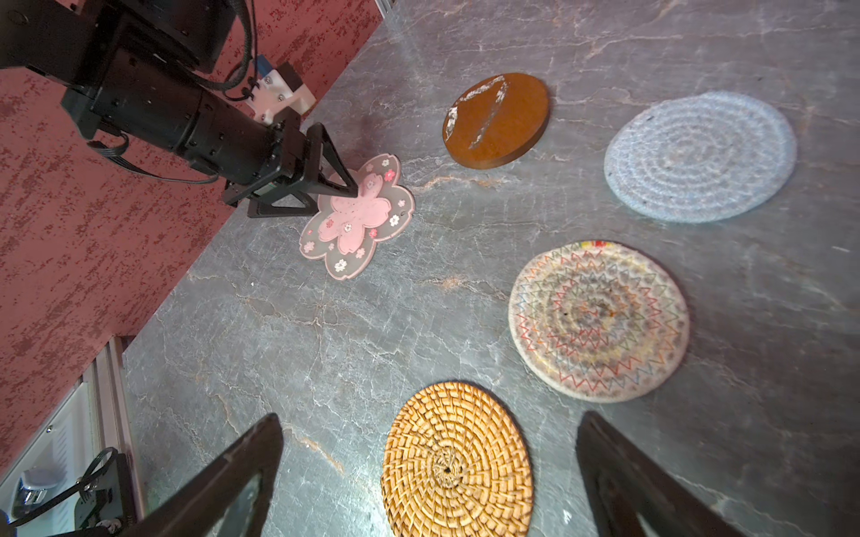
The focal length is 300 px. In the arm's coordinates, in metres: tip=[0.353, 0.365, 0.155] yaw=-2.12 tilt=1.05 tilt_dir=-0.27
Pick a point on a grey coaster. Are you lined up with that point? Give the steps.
Grey coaster: at (700, 155)
Going straight down, the gripper lands at: (509, 439)
Offset right in the picture ≈ 0.161 m
Offset up in the picture ≈ 0.163 m
Picture right, in the arm's axes = (cos(yaw), sin(yaw)) = (cos(-2.12), sin(-2.12)) = (-0.522, -0.853)
Picture up, in the arm's axes = (-sin(yaw), cos(yaw)) = (0.853, -0.522)
Move = offset right * picture right + offset up * picture up = 0.161 * (-0.522, -0.853) + 0.163 * (0.853, -0.522) = (0.055, -0.222) m
Goal = tip + move = (0.353, 0.365) + (0.055, -0.222) = (0.408, 0.143) m
Distance to move = sqrt(0.055^2 + (-0.222)^2) = 0.229 m
Lined up (within 0.02 m)? 0.229 >= 0.02, so no
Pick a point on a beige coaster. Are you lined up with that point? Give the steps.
Beige coaster: at (598, 320)
Going straight down, the gripper lands at: (509, 439)
Offset right in the picture ≈ 0.069 m
Offset up in the picture ≈ 0.063 m
Picture right, in the arm's axes = (cos(yaw), sin(yaw)) = (cos(-2.12), sin(-2.12)) = (-0.522, -0.853)
Picture up, in the arm's axes = (-sin(yaw), cos(yaw)) = (0.853, -0.522)
Move = offset right * picture right + offset up * picture up = 0.069 * (-0.522, -0.853) + 0.063 * (0.853, -0.522) = (0.018, -0.092) m
Goal = tip + move = (0.353, 0.365) + (0.018, -0.092) = (0.371, 0.273) m
Distance to move = sqrt(0.018^2 + (-0.092)^2) = 0.094 m
Lined up (within 0.02 m)? 0.094 >= 0.02, so no
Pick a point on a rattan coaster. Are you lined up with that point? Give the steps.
Rattan coaster: at (456, 460)
Going straight down, the gripper lands at: (509, 439)
Offset right in the picture ≈ -0.038 m
Offset up in the picture ≈ -0.012 m
Picture right, in the arm's axes = (cos(yaw), sin(yaw)) = (cos(-2.12), sin(-2.12)) = (-0.522, -0.853)
Picture up, in the arm's axes = (-sin(yaw), cos(yaw)) = (0.853, -0.522)
Move = offset right * picture right + offset up * picture up = -0.038 * (-0.522, -0.853) + (-0.012) * (0.853, -0.522) = (0.010, 0.039) m
Goal = tip + move = (0.353, 0.365) + (0.010, 0.039) = (0.363, 0.404) m
Distance to move = sqrt(0.010^2 + 0.039^2) = 0.040 m
Lined up (within 0.02 m)? 0.040 >= 0.02, so no
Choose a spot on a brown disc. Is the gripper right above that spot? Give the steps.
Brown disc: at (495, 119)
Going straight down, the gripper lands at: (509, 439)
Offset right in the picture ≈ 0.029 m, after correcting for the viewing angle (in raw pixels, the point is left of the landing spot)
Offset up in the picture ≈ 0.265 m
Picture right, in the arm's axes = (cos(yaw), sin(yaw)) = (cos(-2.12), sin(-2.12)) = (-0.522, -0.853)
Picture up, in the arm's axes = (-sin(yaw), cos(yaw)) = (0.853, -0.522)
Move = offset right * picture right + offset up * picture up = 0.029 * (-0.522, -0.853) + 0.265 * (0.853, -0.522) = (0.211, -0.163) m
Goal = tip + move = (0.353, 0.365) + (0.211, -0.163) = (0.564, 0.202) m
Distance to move = sqrt(0.211^2 + (-0.163)^2) = 0.267 m
Lined up (within 0.02 m)? 0.267 >= 0.02, so no
